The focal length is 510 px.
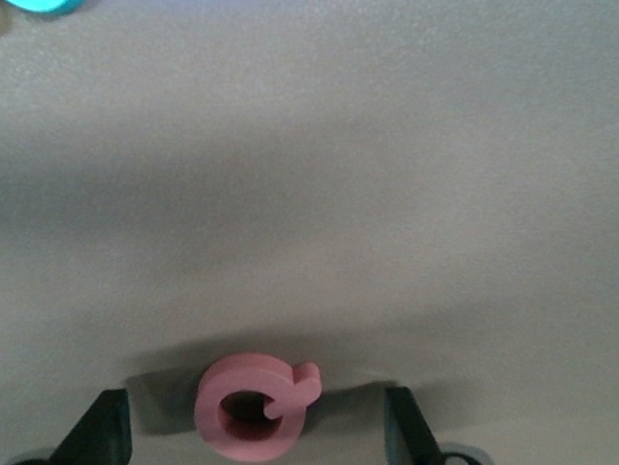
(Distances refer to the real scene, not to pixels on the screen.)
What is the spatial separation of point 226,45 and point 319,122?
29 millimetres

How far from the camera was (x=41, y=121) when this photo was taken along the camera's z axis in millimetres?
126

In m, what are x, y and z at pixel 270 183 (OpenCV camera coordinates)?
(-0.010, -0.013, 0.132)

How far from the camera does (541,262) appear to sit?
0.141 metres

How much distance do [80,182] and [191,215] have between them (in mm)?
30

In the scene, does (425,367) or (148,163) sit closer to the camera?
(148,163)

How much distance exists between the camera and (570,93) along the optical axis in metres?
0.126

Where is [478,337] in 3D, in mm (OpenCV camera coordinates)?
(48, 30, 148)

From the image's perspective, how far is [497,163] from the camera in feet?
0.432

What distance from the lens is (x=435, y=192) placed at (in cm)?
13.4

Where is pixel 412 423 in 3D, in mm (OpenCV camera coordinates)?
(26, 48, 131)

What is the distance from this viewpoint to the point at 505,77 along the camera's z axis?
12.5 cm

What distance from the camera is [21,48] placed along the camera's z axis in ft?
0.393

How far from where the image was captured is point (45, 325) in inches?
5.69

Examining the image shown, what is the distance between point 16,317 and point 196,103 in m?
0.081

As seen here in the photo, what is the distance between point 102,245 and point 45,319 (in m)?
0.030

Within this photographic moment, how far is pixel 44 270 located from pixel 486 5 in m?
0.133

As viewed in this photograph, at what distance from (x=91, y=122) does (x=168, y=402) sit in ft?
0.277

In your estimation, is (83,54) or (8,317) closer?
(83,54)

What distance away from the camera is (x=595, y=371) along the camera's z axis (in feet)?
0.501

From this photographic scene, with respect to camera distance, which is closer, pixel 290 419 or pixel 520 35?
pixel 520 35
